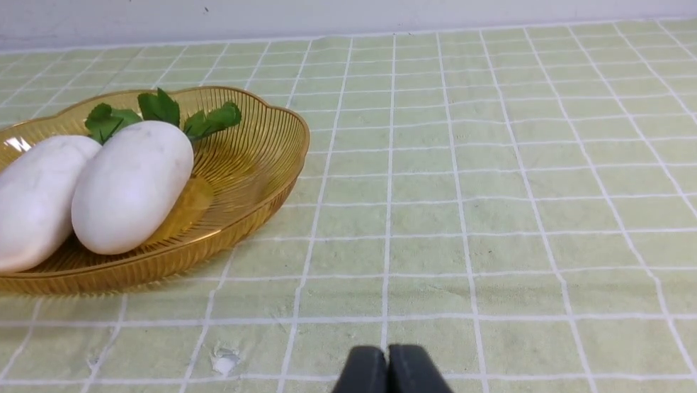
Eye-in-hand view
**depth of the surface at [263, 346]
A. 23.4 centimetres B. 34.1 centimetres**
B

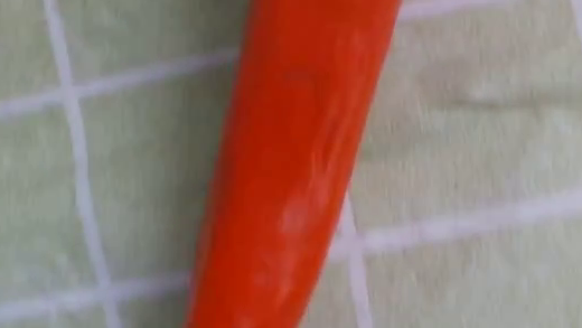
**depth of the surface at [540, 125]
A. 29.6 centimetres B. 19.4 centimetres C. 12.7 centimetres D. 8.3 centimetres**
B

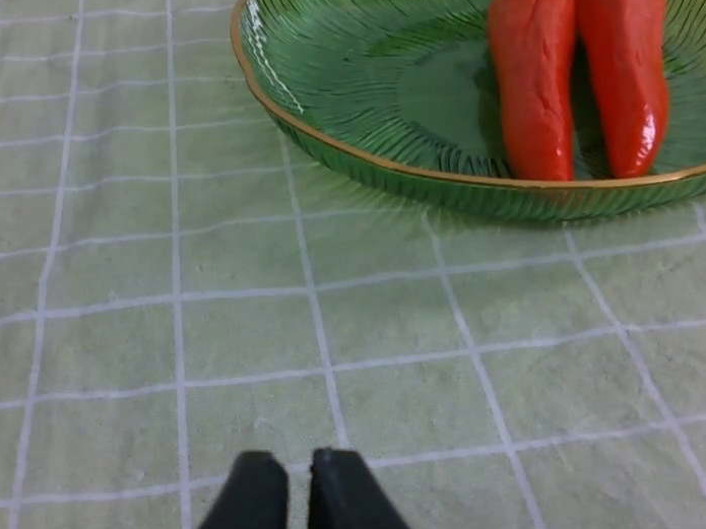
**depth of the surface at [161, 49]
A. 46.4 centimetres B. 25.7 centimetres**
A

